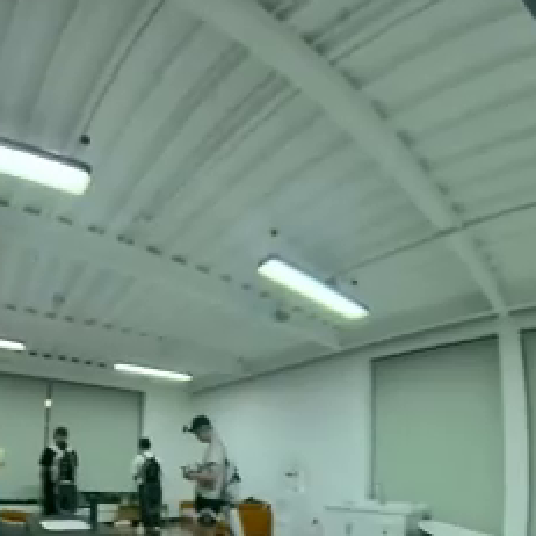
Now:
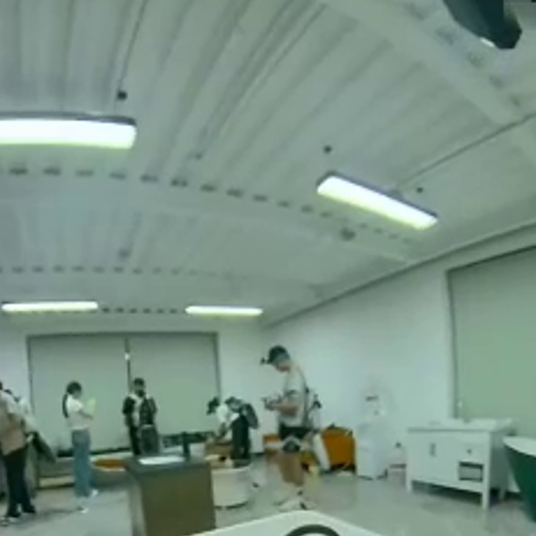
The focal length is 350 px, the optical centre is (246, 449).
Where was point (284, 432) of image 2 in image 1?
[200, 503]
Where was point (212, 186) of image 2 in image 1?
[157, 249]
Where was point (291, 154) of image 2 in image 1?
[238, 231]
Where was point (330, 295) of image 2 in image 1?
[259, 370]
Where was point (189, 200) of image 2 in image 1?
[132, 258]
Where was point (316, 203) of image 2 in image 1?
[256, 282]
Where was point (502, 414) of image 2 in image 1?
[417, 499]
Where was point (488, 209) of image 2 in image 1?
[416, 305]
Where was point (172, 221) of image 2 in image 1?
[114, 276]
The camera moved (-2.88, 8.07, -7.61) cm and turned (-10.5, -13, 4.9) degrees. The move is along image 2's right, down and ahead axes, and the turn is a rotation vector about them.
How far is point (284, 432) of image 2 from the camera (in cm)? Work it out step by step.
Match in image 1: (200, 503)
Lens distortion: small
With the camera's turn undone = (200, 503) rotated by (10.5, 13, -4.9) degrees = (282, 438)
Shift in y = 438 - 432 = 6 px, too small to triangulate
Depth by eye ~ 334.7 cm
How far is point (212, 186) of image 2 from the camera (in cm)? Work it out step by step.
Match in image 1: (157, 249)
Lens distortion: too large to triangulate
Depth by eye ~ 243.0 cm
